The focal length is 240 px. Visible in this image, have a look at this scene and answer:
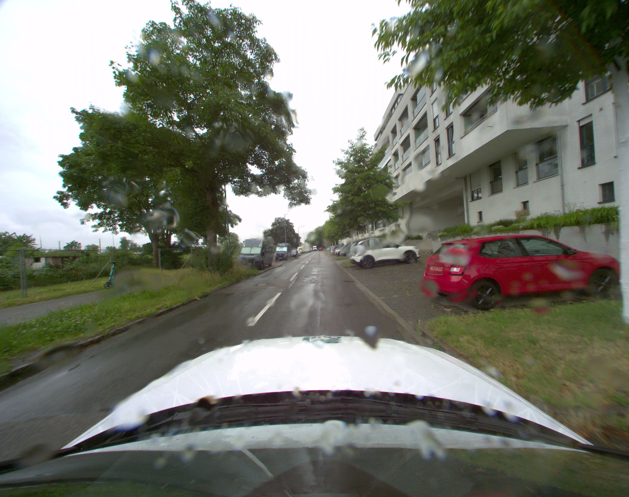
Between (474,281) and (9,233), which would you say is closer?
(474,281)

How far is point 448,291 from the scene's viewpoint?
16.7 ft

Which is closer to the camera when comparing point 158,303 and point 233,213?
point 158,303

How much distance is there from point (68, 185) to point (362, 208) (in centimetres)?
2637

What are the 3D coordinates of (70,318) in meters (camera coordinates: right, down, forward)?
(-5.89, 1.67, 5.57)

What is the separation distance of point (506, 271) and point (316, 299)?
14.9 ft

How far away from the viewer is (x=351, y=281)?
421 inches

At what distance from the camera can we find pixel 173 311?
6.86 metres

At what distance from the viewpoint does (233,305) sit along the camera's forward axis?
6.82m

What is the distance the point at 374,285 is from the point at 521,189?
13.4m

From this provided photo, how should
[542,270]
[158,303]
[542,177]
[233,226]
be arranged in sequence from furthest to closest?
[233,226] → [542,177] → [158,303] → [542,270]

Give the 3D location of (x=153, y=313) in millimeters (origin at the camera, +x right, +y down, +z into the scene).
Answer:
(-4431, 1746, 6309)

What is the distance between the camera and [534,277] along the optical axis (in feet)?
16.0

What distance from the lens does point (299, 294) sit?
784 cm

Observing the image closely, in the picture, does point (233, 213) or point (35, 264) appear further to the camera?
point (233, 213)

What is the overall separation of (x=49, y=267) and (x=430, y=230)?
37.1 meters

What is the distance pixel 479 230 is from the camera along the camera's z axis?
1487cm

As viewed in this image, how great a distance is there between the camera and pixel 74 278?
17004 millimetres

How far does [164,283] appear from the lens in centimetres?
951

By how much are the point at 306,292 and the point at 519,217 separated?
45.0 feet

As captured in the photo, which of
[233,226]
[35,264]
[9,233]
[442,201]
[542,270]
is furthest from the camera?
[9,233]

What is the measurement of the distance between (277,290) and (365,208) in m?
10.7

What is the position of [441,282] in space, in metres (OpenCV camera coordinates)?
(2.73, 0.77, 5.26)
